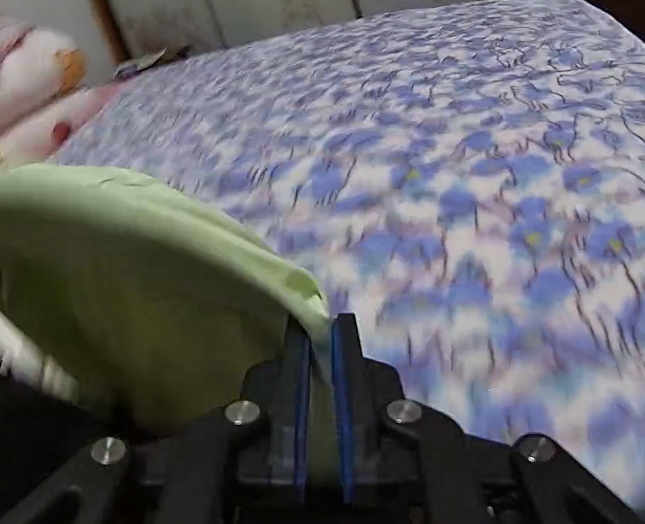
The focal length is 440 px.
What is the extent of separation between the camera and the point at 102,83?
6.539 feet

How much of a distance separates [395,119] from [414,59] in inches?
10.71

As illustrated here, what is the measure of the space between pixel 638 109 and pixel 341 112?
455 millimetres

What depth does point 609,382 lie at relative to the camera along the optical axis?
0.236 metres

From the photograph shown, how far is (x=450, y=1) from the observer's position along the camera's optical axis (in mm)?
1554

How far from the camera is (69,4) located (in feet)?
5.542

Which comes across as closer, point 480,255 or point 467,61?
point 480,255

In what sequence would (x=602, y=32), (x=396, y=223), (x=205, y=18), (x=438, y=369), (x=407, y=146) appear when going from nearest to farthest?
(x=438, y=369)
(x=396, y=223)
(x=407, y=146)
(x=602, y=32)
(x=205, y=18)

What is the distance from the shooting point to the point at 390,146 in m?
0.544

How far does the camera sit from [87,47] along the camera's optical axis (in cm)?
187.6

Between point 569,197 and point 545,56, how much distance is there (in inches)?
15.91

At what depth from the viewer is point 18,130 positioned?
3.261 ft

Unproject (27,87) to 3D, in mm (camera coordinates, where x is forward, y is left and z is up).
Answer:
(981, 871, 485)

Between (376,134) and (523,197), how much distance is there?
25.0 cm

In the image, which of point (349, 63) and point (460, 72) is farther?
point (349, 63)

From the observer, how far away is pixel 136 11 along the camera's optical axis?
6.284 feet

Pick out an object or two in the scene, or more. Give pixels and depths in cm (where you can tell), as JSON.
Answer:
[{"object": "pale green cloth garment", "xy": [119, 264]}, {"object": "blue-flowered cotton bedspread", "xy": [567, 221], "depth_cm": 35.5}]

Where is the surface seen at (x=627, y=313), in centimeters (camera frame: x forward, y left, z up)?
(27.3, -23.3, -4.6)
